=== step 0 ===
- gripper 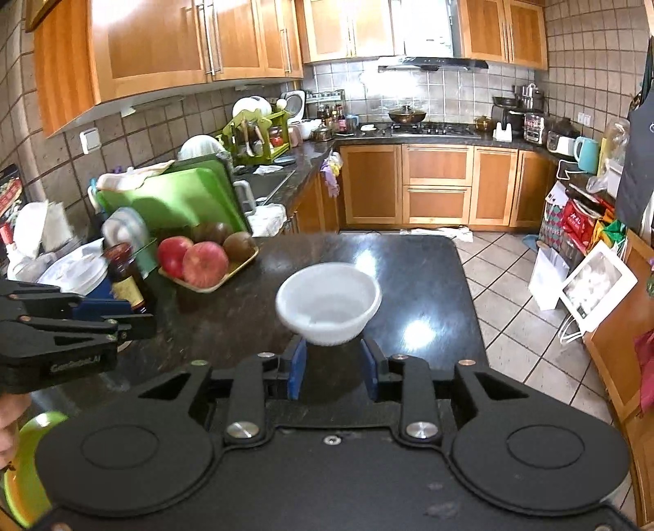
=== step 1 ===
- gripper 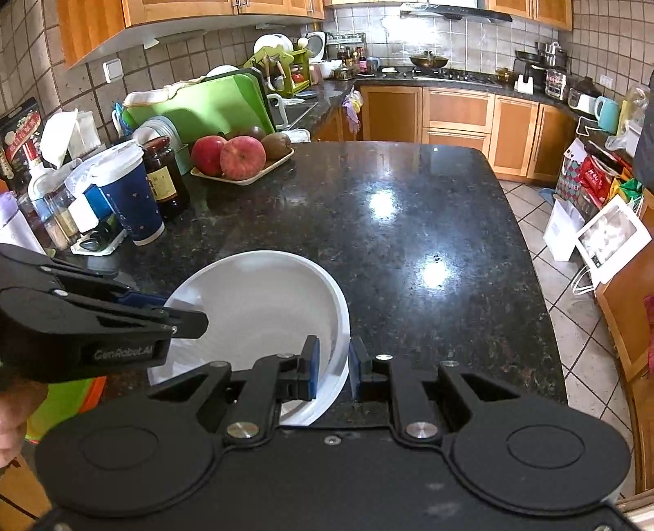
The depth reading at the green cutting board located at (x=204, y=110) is 2 feet.
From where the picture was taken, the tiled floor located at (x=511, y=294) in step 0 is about 6 feet away.
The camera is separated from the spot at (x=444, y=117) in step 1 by 7 feet.
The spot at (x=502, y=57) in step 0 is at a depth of 6 feet.
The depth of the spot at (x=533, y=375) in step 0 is 4 feet.
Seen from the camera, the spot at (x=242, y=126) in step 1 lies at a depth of 2 feet.
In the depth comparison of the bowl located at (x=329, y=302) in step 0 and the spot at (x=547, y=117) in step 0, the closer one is the bowl located at (x=329, y=302) in step 0.
